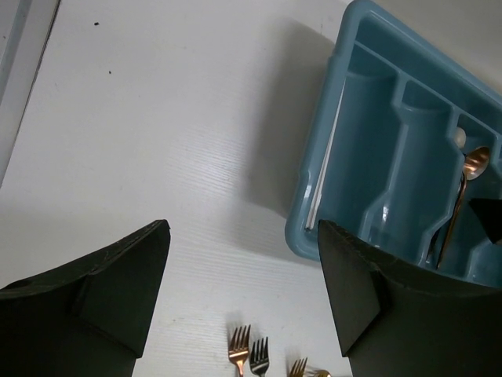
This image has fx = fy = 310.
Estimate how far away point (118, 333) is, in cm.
9.4
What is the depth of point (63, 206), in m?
0.311
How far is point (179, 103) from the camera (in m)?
0.354
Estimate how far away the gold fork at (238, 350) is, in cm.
41.9
